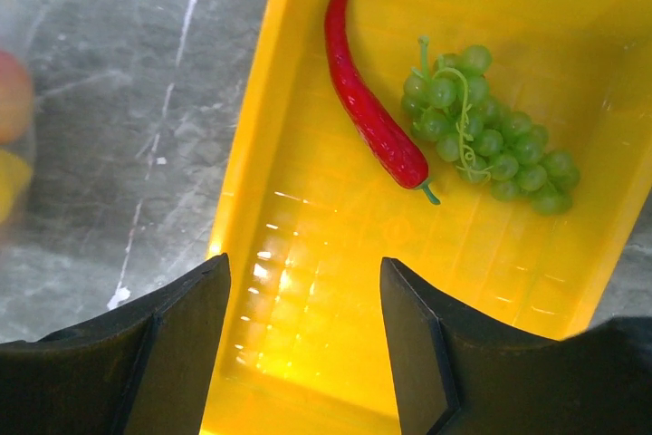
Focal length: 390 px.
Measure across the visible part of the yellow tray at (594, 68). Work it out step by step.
Real size ≈ 25.5 cm
Opposite edges: (215, 217), (636, 217)
Size in the image = 636 - 215 = 421 px
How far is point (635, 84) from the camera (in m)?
0.25
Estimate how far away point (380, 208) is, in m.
0.31
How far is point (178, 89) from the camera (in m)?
0.31
